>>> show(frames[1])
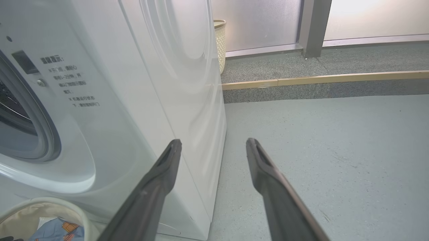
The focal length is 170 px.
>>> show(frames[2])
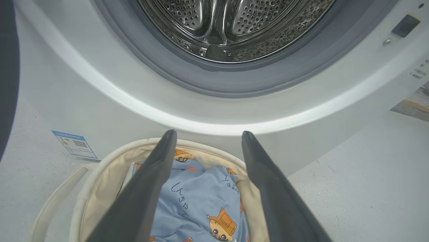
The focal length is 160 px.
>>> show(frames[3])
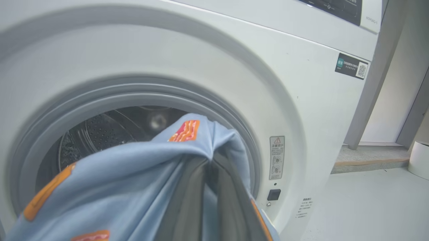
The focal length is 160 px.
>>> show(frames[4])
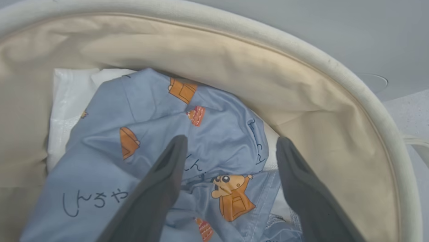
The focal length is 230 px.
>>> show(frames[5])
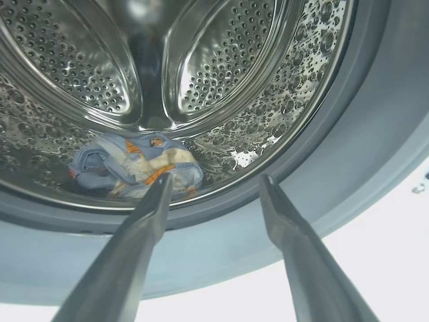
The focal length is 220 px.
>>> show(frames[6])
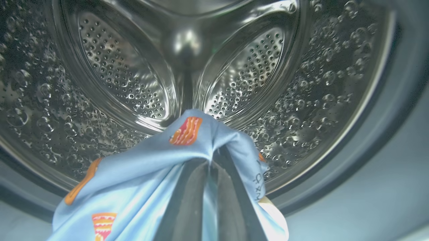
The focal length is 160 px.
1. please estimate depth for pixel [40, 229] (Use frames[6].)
14 centimeters or so.
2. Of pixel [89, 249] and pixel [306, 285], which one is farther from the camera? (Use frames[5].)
I think pixel [89, 249].
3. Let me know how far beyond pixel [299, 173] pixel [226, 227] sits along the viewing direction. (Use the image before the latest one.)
I'd say 5 centimeters.
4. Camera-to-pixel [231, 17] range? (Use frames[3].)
The camera is 18 centimeters from pixel [231, 17].
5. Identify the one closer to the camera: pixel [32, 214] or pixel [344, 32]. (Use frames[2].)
Pretty sure it's pixel [344, 32].
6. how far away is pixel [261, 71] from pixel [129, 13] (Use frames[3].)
They're about 15 centimeters apart.
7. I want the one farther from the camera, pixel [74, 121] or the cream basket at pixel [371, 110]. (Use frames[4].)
Pixel [74, 121], it's more distant.
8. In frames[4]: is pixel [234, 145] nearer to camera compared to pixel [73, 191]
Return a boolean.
False
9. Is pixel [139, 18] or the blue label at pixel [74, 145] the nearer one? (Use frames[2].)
Looks like pixel [139, 18].
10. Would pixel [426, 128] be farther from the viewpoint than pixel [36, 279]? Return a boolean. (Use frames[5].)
False
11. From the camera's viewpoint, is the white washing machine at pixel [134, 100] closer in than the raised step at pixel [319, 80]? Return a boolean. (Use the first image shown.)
True
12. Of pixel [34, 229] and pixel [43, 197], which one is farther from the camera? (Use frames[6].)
Looks like pixel [43, 197].
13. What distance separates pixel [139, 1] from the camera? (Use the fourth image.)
Maybe 15 centimeters.
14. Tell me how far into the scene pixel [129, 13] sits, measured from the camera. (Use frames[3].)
Roughly 14 centimeters.
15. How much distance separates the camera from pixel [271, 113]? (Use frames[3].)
The depth is 24 centimeters.
